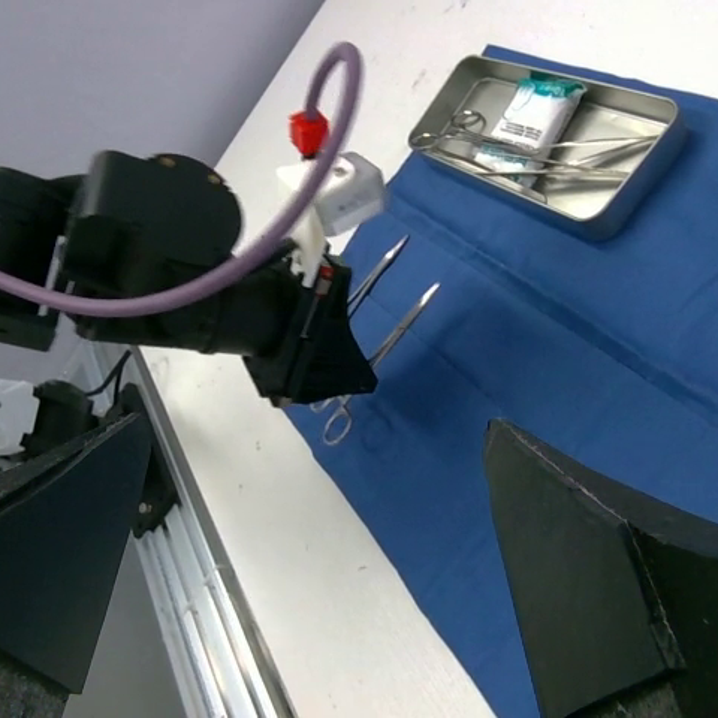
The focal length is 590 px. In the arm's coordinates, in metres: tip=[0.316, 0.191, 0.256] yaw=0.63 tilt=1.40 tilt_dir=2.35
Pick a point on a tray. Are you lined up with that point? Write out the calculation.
Tray: pixel (588, 208)
Spot straight below the gripper: (627, 545)
Error right in the image ≈ 0.021 m, after correcting for the viewing angle (in raw pixels, the point is left of the landing spot)
Error up in the image ≈ 0.215 m
Image right, in the arm's axes = (cos(yaw), sin(yaw)) = (cos(0.63), sin(0.63)) = (0.808, 0.589)
Image up, in the arm's axes = (-sin(yaw), cos(yaw)) = (-0.589, 0.808)
Move = error right × image right + error up × image up = 0.021 × (0.808, 0.589) + 0.215 × (-0.589, 0.808) = (-0.110, 0.186) m
Target = tip + move = (0.316, 0.191) + (-0.110, 0.186) = (0.206, 0.377) m
Length of the move = √((-0.110)² + 0.186²) = 0.216 m
Lined up (within 0.02 m)? 0.216 ≥ 0.02, so no
